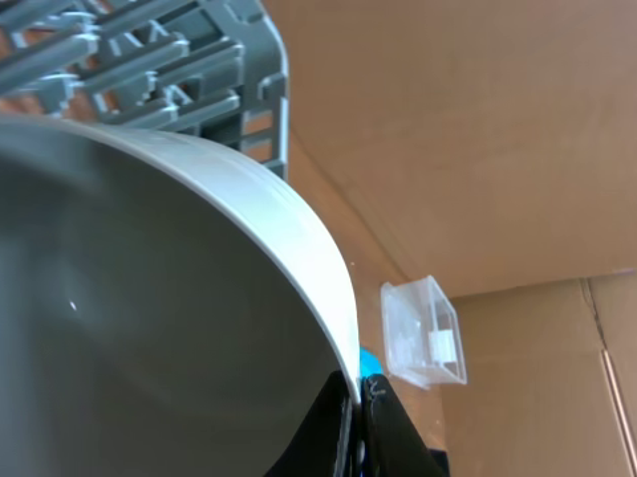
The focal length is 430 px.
Query: Is the point at (341, 147) or the point at (404, 255) the nearer one?
Result: the point at (341, 147)
Query: In the actual world, the point at (608, 437) is how far from the point at (573, 276)?
Result: 42.5 cm
Query: Which is closer to the camera if you compare the point at (378, 304) and the point at (159, 411)?
Result: the point at (159, 411)
Query: Estimate the distance from the camera to the point at (503, 266).
Result: 108.7 cm
Query: Estimate how far from the lens the point at (608, 437) is.
Result: 103.7 cm
Query: Could you check if the point at (573, 276) is closer to the camera than 70 cm? (Y/N)
Result: N
Query: how far between the point at (503, 266) and the point at (378, 304)
Result: 44.4 cm
Query: Taking depth into account, what's the distance between the point at (159, 411) and the point at (404, 255)?
Result: 91.4 cm
